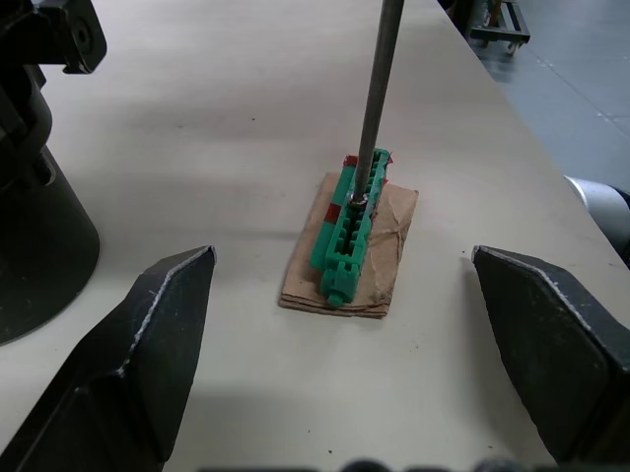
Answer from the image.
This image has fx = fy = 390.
Question: Quick one: depth of pixel (x=540, y=222), in mm? Answer in JSON.
Answer: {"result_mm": 123}

Question: Can you tell how far pixel (x=67, y=20) is from the camera, in mm? Answer in JSON.
Answer: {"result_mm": 66}

Question: For this image, is pixel (x=396, y=451) less than 40 millimetres away from the camera? Answer in JSON.
Answer: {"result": false}

Question: Could you work out the distance between pixel (x=396, y=451) and pixel (x=187, y=108), in mm? Answer in JSON.
Answer: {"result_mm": 146}

Question: Need depth of pixel (x=293, y=28) from the camera. Answer in mm. Answer in JSON.
Answer: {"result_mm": 221}

Question: what depth is pixel (x=359, y=261) at
Answer in mm. Answer in JSON.
Answer: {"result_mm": 94}

Question: Can you tell how far pixel (x=187, y=108) is from the camera, in mm? Answer in JSON.
Answer: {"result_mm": 161}

Question: If you stretched a string from pixel (x=293, y=28) straight to pixel (x=540, y=222), how long would it be, in mm? Answer in JSON.
Answer: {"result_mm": 173}

